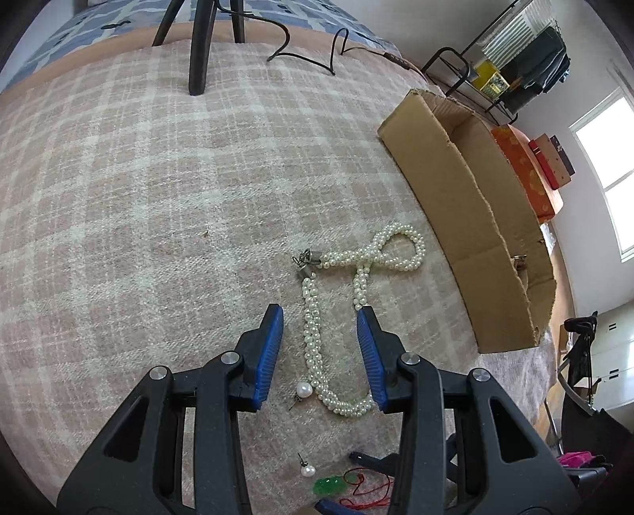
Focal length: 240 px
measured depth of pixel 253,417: 10 cm.
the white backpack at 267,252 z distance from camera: Not visible.
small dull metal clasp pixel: 304,260
